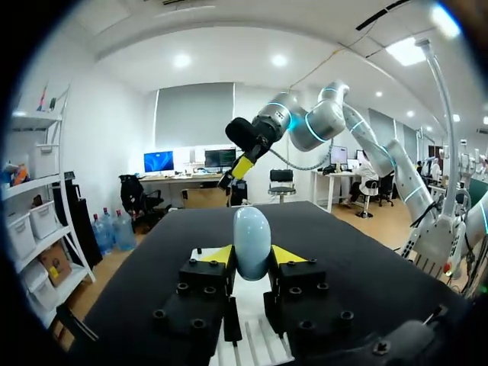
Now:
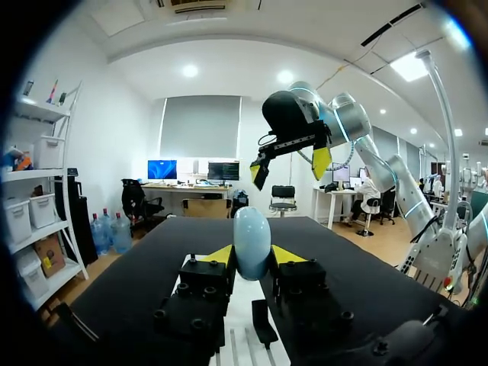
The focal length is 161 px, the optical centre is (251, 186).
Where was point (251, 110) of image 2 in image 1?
[244, 96]
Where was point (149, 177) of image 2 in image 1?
[146, 170]
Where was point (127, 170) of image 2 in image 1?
[124, 165]
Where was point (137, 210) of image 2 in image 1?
[137, 205]
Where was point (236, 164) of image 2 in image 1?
[233, 150]
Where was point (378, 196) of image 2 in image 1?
[376, 178]
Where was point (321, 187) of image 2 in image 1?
[319, 170]
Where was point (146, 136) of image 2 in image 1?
[141, 130]
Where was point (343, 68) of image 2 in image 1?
[338, 51]
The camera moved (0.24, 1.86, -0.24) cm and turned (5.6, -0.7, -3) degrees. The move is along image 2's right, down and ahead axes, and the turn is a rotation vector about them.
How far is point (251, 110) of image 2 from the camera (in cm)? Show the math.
Same point in image 1: (244, 96)
Lens distortion: too large to triangulate
Estimated depth: about 283.0 cm
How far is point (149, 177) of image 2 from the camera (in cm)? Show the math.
Same point in image 1: (146, 170)
Lens distortion: too large to triangulate
Estimated depth: about 247.3 cm
